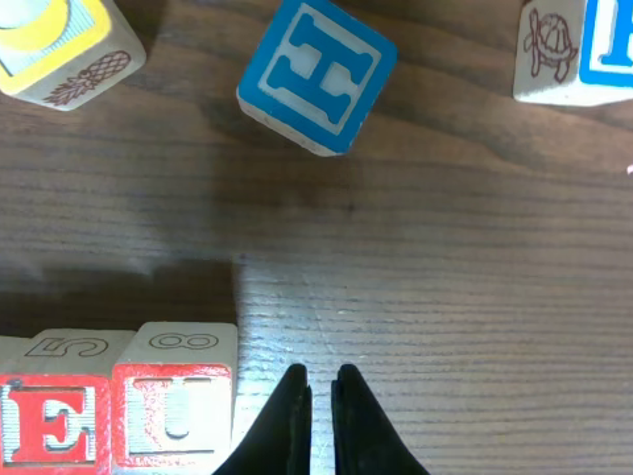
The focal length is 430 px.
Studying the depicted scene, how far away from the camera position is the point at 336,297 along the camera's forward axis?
0.144m

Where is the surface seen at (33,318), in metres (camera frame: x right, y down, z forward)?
(-0.088, 0.025, 0.132)

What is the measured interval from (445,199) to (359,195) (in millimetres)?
29

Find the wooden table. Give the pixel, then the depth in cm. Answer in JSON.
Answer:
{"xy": [487, 304], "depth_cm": 15.1}

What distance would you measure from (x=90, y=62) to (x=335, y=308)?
3.88 inches

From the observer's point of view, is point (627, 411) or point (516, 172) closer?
point (516, 172)

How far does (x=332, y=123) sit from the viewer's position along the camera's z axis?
0.342 ft

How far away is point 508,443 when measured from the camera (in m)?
0.162

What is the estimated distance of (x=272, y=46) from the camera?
0.100 m

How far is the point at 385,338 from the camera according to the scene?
0.487ft

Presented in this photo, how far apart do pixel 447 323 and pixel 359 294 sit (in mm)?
34

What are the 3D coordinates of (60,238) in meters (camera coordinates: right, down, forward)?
(-0.078, 0.000, 0.129)

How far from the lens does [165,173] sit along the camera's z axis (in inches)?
5.11

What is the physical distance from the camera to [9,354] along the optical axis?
0.118 m

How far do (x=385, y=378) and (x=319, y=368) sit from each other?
0.024 metres

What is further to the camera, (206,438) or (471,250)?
(471,250)

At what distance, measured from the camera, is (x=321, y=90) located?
0.103 metres

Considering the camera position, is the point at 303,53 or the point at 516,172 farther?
the point at 516,172
